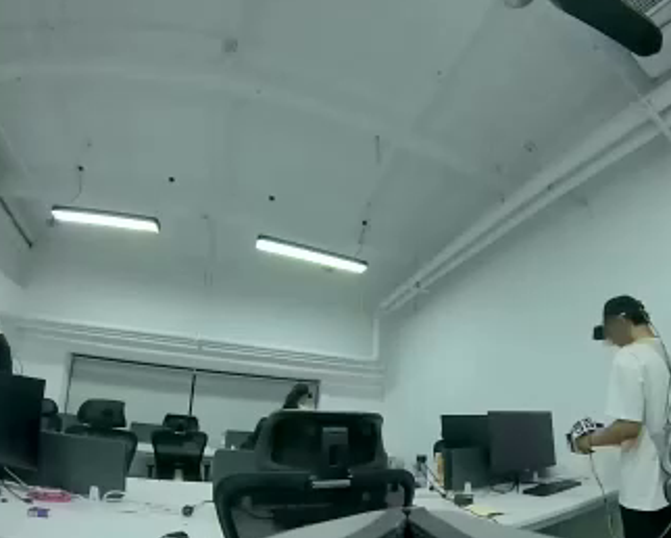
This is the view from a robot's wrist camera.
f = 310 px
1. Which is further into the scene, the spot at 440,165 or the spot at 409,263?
spot at 409,263
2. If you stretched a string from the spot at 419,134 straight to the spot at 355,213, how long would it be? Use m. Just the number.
1.27
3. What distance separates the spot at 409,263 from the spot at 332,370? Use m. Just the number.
1.83
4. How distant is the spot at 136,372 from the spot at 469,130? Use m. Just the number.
4.74
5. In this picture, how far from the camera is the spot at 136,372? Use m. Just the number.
3.90
